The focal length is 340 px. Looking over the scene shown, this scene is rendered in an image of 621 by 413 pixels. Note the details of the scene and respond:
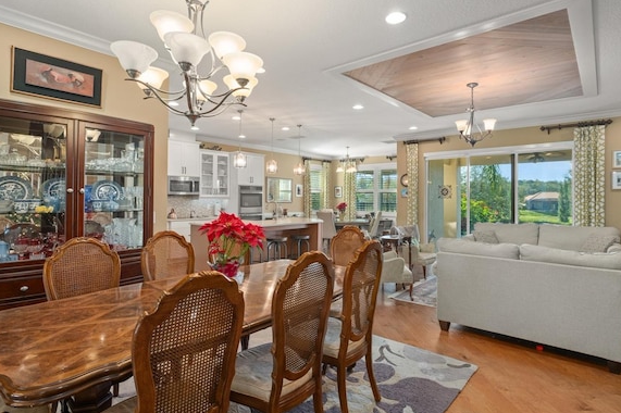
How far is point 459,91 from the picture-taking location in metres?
4.45

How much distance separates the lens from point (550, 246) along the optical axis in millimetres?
4960

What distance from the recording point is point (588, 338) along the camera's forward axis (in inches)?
106

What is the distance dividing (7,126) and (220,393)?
260 centimetres

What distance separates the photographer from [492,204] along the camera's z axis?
6653 mm

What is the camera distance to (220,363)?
1.26 meters

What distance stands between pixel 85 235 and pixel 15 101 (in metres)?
1.10

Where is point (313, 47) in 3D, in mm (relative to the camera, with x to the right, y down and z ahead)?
(32, -1428, 3091)

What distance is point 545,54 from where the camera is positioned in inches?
130

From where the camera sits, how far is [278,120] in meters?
5.95

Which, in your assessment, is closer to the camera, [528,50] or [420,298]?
[528,50]

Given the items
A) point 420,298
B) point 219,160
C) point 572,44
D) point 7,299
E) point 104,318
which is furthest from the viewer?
point 219,160

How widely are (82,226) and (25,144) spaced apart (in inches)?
28.8

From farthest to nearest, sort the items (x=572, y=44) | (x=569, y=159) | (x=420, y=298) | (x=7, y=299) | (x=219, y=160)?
(x=219, y=160) → (x=569, y=159) → (x=420, y=298) → (x=572, y=44) → (x=7, y=299)

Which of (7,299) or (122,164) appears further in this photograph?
(122,164)

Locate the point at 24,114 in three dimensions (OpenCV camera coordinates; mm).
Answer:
(-2072, -666, 2543)

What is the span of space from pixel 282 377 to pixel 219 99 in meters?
4.12

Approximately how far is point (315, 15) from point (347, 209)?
26.7ft

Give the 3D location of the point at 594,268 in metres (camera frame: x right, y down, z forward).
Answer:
(2.25, 0.50, 2.68)

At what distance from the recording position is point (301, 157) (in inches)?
389

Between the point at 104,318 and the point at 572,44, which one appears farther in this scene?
the point at 572,44

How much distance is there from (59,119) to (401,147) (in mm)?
6391

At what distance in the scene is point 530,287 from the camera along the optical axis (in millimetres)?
2956
